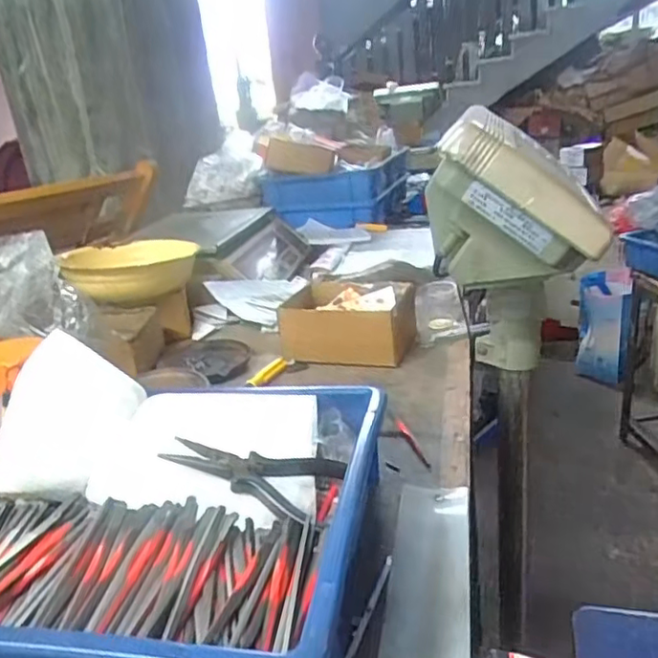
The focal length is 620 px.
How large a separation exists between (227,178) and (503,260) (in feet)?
3.182

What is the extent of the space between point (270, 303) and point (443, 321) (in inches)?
10.57

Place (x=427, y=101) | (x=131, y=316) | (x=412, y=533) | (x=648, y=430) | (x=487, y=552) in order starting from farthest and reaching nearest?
(x=427, y=101)
(x=648, y=430)
(x=487, y=552)
(x=131, y=316)
(x=412, y=533)

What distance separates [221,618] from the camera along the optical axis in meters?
0.343

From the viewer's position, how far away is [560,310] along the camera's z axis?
207.6 cm

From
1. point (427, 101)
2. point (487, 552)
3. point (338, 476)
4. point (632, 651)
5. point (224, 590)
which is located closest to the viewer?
point (224, 590)

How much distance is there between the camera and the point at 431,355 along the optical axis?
0.736 metres

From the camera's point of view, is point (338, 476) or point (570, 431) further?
point (570, 431)

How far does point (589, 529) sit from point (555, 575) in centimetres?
15.3

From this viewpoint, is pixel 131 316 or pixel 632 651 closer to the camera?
pixel 131 316

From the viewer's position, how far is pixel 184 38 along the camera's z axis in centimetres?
124.7

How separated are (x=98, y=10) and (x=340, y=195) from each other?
0.590 metres

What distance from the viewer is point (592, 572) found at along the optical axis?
48.60 inches

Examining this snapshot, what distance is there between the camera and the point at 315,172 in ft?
4.481

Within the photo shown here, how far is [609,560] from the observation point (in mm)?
1255

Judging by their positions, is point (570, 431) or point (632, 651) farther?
point (570, 431)

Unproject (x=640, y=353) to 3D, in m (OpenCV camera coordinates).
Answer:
(0.942, 0.074, 1.872)

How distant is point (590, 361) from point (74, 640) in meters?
1.875

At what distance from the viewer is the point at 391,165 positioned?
1.441 metres

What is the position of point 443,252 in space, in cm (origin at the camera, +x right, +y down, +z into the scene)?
(10.5, -7.0, 56.7)

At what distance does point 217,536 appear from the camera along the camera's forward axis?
1.225 ft

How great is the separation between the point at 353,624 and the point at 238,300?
58.6cm

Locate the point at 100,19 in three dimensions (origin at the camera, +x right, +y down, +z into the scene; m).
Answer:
(-0.439, -0.595, 1.190)
